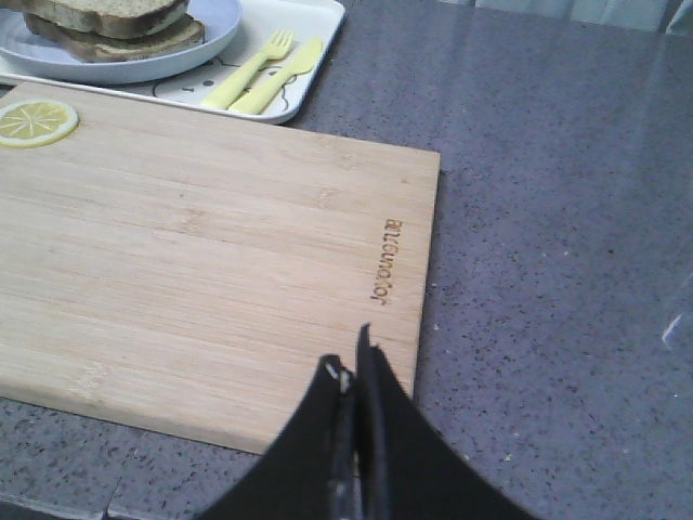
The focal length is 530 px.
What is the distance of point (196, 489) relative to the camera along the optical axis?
0.227 metres

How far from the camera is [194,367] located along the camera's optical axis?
25.0cm

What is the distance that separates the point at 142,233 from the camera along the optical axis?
309 millimetres

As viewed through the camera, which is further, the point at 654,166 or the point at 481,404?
the point at 654,166

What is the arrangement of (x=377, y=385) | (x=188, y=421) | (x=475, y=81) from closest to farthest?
(x=377, y=385) → (x=188, y=421) → (x=475, y=81)

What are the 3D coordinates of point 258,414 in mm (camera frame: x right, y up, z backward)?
(-37, -74, -236)

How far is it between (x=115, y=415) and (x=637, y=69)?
586 mm

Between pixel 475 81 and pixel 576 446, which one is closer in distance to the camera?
pixel 576 446

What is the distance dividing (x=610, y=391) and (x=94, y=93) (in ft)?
1.331

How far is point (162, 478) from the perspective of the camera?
0.754 feet

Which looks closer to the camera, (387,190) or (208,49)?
(387,190)

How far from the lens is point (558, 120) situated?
475mm

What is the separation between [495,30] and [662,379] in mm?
456

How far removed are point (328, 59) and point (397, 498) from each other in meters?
0.513

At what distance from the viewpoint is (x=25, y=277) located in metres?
0.280

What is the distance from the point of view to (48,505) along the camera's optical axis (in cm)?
21.9

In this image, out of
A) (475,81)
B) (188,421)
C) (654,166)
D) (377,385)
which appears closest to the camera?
(377,385)

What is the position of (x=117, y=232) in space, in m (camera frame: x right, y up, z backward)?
(-0.130, 0.009, -0.309)

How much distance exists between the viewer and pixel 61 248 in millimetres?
297

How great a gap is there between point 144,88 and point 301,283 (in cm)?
26.7

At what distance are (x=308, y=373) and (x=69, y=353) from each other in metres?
0.111

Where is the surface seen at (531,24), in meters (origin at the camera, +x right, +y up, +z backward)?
(0.222, 0.263, -0.634)

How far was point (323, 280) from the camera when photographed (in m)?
0.294
